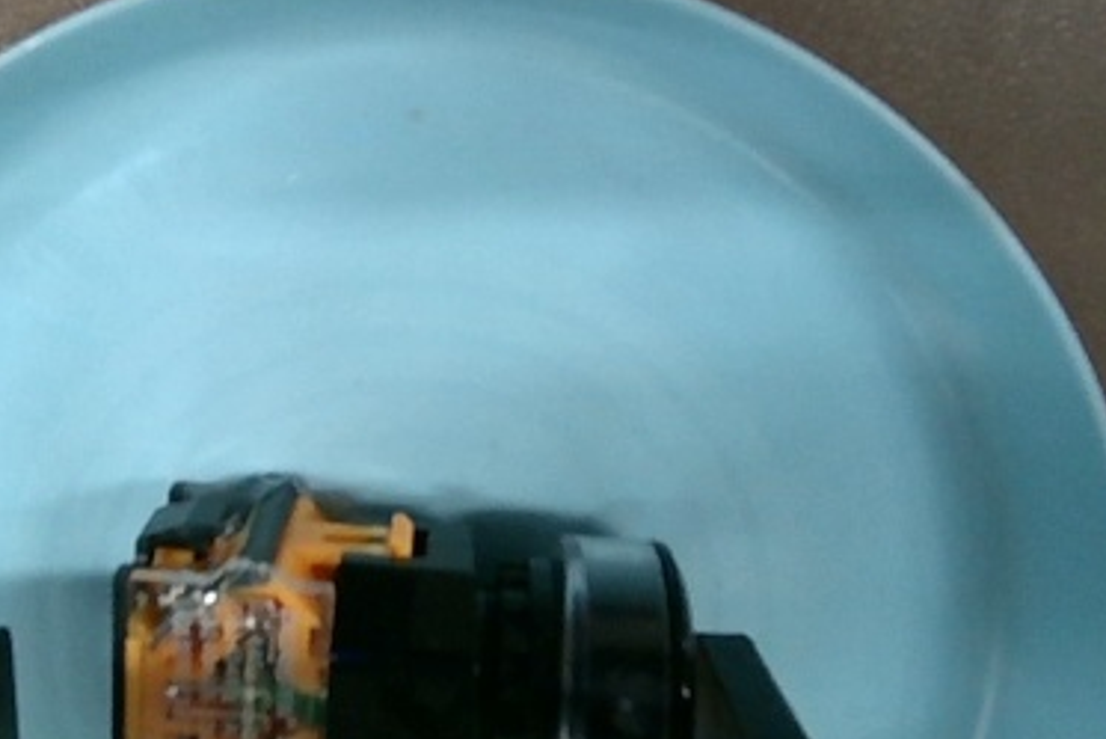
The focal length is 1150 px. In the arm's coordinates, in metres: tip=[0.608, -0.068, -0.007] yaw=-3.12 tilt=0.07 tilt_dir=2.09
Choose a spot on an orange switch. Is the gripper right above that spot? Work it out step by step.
Orange switch: at (268, 681)
Spot straight below the gripper: (352, 697)
Offset right in the image ≈ -0.008 m
Offset up in the image ≈ 0.019 m
Image right, in the arm's axes = (cos(yaw), sin(yaw)) = (cos(-3.12), sin(-3.12)) = (-1.000, -0.022)
Image up, in the arm's axes = (-sin(yaw), cos(yaw)) = (0.022, -1.000)
Move = offset right × image right + offset up × image up = -0.008 × (-1.000, -0.022) + 0.019 × (0.022, -1.000) = (0.008, -0.019) m
New position = tip + move = (0.608, -0.068) + (0.008, -0.019) = (0.616, -0.087) m
Length of the move = √(0.008² + (-0.019)²) = 0.021 m
Lined up (within 0.02 m)? 0.021 ≥ 0.02, so no
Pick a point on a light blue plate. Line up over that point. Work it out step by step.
Light blue plate: at (446, 191)
Spot straight below the gripper: (352, 697)
Offset right in the image ≈ 0.015 m
Offset up in the image ≈ 0.073 m
Image right, in the arm's axes = (cos(yaw), sin(yaw)) = (cos(-3.12), sin(-3.12)) = (-1.000, -0.022)
Image up, in the arm's axes = (-sin(yaw), cos(yaw)) = (0.022, -1.000)
Move = offset right × image right + offset up × image up = 0.015 × (-1.000, -0.022) + 0.073 × (0.022, -1.000) = (-0.013, -0.073) m
New position = tip + move = (0.608, -0.068) + (-0.013, -0.073) = (0.595, -0.141) m
Length of the move = √((-0.013)² + (-0.073)²) = 0.074 m
Lined up already (within 0.02 m)? 0.074 ≥ 0.02, so no
